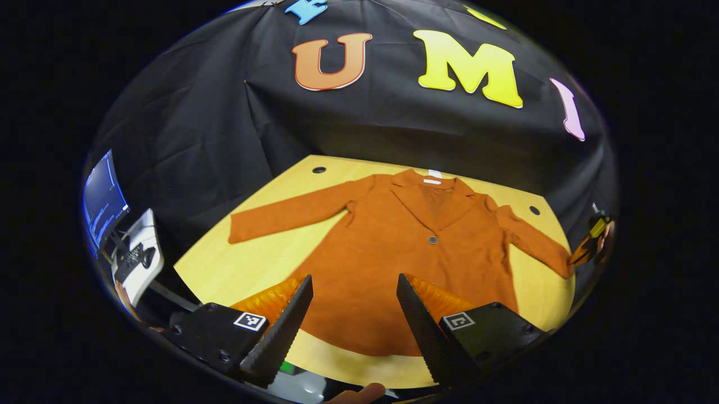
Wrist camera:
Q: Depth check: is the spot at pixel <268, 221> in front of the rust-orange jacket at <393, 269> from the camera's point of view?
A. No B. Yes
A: A.
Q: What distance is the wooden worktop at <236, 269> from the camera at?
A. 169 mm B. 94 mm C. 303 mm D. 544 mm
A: C.
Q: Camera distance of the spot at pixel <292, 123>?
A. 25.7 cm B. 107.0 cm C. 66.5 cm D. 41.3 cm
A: C.
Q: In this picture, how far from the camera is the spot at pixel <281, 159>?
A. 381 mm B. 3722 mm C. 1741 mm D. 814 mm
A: D.
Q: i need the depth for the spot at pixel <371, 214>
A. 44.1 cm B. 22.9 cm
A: A.
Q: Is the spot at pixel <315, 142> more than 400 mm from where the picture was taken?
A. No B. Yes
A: B.
